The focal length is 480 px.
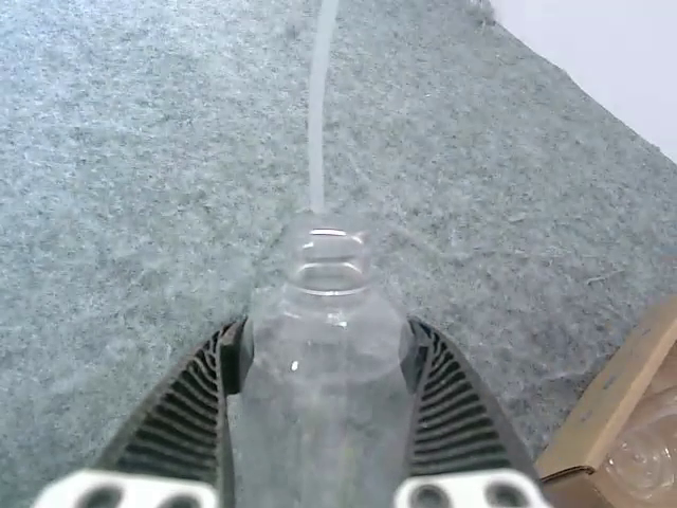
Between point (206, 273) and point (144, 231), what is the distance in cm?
4.2

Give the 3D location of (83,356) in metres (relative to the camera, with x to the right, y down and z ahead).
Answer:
(-0.114, 0.044, 0.206)

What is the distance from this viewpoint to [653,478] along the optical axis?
22.3cm

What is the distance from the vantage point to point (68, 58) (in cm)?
31.0

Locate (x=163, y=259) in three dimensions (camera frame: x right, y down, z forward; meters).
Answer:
(-0.092, 0.002, 0.239)

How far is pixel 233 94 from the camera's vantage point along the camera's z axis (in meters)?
0.32

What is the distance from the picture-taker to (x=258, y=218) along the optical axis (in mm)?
263

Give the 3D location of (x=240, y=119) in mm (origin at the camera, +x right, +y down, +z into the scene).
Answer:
(-69, -87, 304)

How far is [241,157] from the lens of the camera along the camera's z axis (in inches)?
11.28

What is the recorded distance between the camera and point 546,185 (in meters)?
0.33

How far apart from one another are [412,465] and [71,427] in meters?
0.16

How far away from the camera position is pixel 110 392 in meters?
0.20

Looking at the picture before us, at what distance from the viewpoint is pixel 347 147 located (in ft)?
1.02

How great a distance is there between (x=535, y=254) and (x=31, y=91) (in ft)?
1.05

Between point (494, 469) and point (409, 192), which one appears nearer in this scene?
point (494, 469)

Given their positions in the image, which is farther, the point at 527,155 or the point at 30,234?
the point at 527,155

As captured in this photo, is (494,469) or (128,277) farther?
(128,277)

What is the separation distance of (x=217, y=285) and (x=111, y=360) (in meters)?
0.06

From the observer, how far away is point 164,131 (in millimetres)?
288

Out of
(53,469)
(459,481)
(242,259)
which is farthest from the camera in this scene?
(242,259)

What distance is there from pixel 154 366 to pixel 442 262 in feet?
0.52

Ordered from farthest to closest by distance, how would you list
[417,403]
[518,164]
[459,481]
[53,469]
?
1. [518,164]
2. [53,469]
3. [417,403]
4. [459,481]

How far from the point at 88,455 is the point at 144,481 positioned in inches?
5.31
